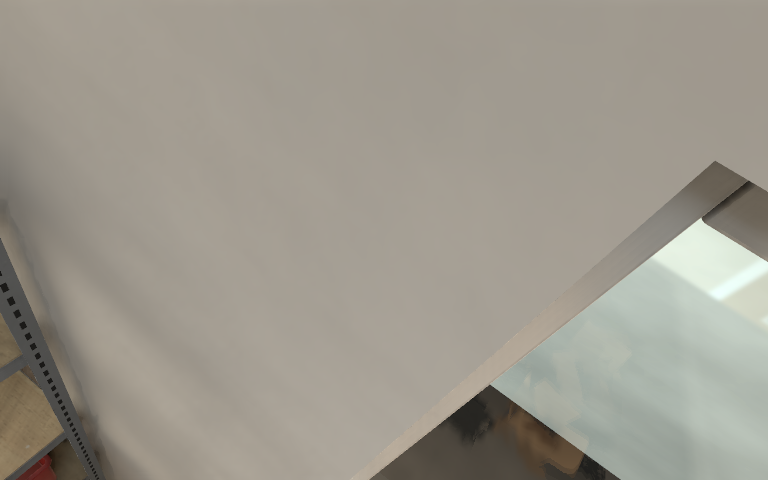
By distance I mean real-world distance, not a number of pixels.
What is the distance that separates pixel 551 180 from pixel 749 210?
135mm

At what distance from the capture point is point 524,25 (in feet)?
0.52

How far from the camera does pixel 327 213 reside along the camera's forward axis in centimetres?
26.4

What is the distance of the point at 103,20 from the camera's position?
0.892 ft

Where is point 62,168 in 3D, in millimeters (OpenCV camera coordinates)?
(-329, -73, 412)

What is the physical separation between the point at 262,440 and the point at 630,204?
53.4 cm

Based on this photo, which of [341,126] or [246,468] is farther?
[246,468]

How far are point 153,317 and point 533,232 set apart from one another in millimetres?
479

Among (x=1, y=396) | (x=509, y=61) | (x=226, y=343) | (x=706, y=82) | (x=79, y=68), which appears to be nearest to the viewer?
(x=706, y=82)

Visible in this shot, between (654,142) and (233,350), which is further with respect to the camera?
(233,350)

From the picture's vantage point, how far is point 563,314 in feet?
1.04

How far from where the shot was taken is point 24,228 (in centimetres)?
56.0

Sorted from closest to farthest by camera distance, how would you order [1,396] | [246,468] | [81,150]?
[81,150], [246,468], [1,396]

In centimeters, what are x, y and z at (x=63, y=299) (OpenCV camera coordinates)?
(-51.2, 9.5, 64.4)

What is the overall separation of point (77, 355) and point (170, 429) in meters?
0.25

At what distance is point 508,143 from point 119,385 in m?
0.85

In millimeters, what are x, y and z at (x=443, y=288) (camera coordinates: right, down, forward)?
(37, 30, 249)

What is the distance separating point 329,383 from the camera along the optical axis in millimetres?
376

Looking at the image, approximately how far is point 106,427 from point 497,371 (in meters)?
1.11

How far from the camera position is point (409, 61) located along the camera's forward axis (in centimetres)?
18.8

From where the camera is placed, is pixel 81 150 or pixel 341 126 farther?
pixel 81 150

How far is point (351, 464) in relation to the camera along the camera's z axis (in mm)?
443

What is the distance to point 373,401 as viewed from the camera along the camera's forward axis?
0.35m
